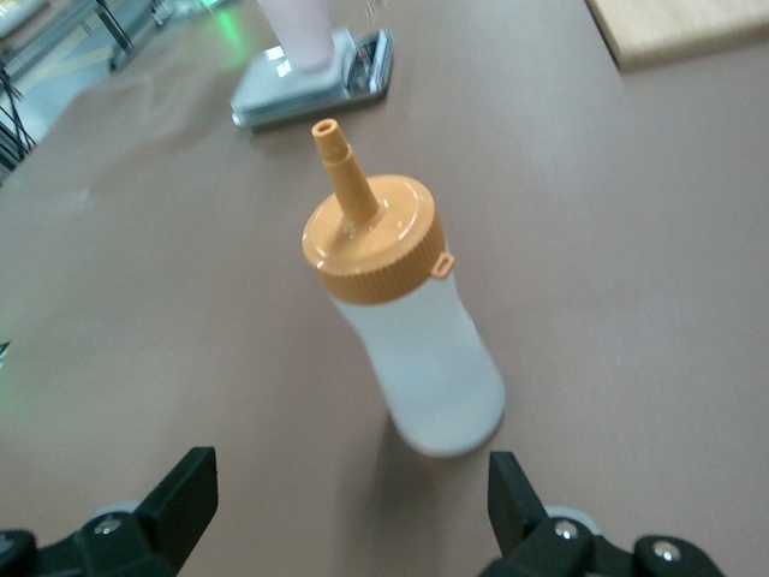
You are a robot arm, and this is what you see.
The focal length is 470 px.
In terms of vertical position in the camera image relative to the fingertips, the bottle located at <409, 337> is further up.
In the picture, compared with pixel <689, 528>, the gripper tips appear higher.
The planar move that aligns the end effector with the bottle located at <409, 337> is 2.0 cm to the right and 3.8 cm up.
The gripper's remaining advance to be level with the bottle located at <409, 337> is 2.9 cm.
